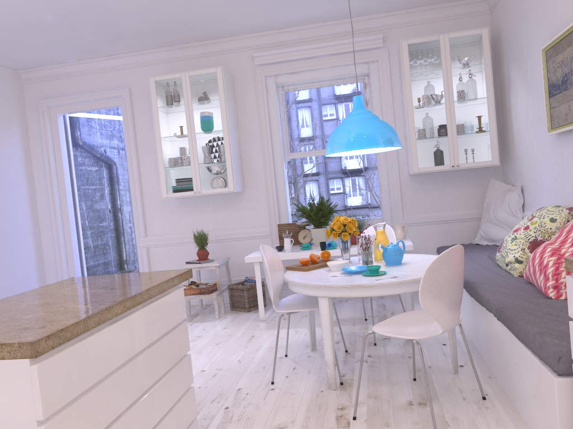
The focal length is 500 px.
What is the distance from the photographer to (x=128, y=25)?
4.80 metres

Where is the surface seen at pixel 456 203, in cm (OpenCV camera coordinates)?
(178, -11, 519)

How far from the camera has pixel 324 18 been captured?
5.14 m

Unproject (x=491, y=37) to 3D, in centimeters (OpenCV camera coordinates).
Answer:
(208, -180, 504)

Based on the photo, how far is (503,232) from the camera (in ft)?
15.2

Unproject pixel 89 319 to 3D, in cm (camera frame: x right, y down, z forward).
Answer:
(-62, 33, 156)

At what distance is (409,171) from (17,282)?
448 centimetres

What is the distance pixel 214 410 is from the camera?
2762 millimetres

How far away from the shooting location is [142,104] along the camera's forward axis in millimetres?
5713

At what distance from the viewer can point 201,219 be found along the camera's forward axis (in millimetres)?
5676

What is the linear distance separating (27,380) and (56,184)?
5.17m

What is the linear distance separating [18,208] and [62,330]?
16.2 ft

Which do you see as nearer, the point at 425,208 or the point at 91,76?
the point at 425,208

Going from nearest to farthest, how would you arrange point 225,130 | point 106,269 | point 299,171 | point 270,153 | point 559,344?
point 559,344 < point 225,130 < point 270,153 < point 106,269 < point 299,171

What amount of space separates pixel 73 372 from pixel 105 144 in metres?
5.61

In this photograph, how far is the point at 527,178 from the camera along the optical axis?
434cm

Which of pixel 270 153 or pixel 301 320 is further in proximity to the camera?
pixel 270 153

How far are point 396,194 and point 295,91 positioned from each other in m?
1.60

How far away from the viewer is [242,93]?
5.51 metres

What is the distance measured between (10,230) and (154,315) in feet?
14.3

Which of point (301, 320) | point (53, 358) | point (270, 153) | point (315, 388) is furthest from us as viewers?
point (270, 153)

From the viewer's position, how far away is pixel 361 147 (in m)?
3.34
